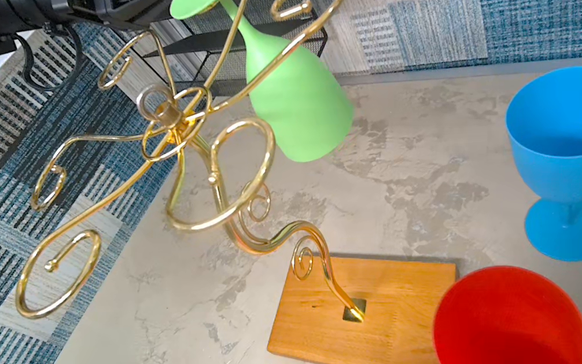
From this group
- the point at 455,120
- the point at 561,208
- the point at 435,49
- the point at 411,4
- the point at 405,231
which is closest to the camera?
the point at 561,208

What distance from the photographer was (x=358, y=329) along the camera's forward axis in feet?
1.419

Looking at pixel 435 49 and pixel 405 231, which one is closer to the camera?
pixel 405 231

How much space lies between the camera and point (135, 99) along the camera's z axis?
0.859 metres

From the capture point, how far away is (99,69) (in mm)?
799

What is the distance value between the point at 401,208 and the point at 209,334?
316 millimetres

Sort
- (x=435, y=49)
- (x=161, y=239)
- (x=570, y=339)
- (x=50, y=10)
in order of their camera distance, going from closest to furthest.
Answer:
(x=570, y=339), (x=50, y=10), (x=435, y=49), (x=161, y=239)

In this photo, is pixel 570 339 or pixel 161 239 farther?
pixel 161 239

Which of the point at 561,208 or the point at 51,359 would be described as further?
the point at 51,359

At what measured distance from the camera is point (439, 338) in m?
0.256

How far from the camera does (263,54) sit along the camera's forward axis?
1.076 ft

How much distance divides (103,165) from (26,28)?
20.70 inches

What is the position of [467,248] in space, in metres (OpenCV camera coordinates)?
(0.201, 0.072, 0.441)

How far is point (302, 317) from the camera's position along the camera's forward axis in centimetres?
47.5

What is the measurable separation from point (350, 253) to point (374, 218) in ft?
0.181

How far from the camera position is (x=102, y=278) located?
0.829 metres

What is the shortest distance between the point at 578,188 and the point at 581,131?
67 mm

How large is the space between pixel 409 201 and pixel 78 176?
0.639m

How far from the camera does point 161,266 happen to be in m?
0.695

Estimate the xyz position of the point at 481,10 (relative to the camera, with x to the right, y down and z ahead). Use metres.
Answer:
(0.264, -0.221, 0.541)

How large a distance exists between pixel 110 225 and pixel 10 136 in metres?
0.242

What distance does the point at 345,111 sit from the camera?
37.0cm

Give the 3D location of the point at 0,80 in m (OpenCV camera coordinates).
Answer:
(-0.494, -0.160, 0.676)
